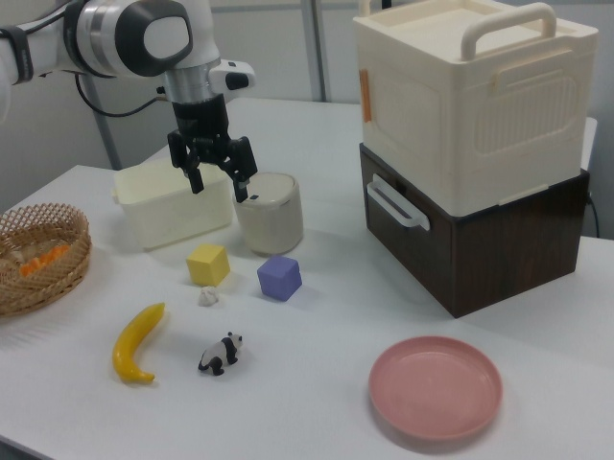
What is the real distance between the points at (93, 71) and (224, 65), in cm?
17.4
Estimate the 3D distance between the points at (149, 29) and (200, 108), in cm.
14.9
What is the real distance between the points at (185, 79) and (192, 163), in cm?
15.2
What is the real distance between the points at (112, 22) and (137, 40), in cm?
3.4
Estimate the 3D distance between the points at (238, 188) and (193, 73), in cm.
18.5
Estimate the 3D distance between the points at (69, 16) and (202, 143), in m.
0.244
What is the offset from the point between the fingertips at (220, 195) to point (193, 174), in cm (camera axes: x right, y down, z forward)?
-4.3, -3.4, 0.2
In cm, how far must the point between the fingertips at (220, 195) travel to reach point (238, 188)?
5.6
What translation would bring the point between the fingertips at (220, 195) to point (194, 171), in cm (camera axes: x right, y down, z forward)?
-4.2, -4.0, 0.3
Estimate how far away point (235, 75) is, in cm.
81.2
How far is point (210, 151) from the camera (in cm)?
86.1
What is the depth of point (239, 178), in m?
0.873
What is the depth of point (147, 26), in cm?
68.8
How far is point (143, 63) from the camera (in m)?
0.704
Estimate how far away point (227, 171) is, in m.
0.873
